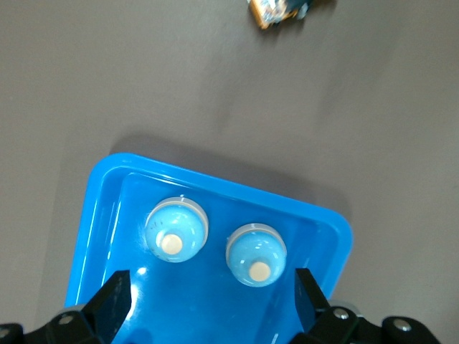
For the fingertips to be even with the bells near (176, 229), the arm must advance 4 inches.
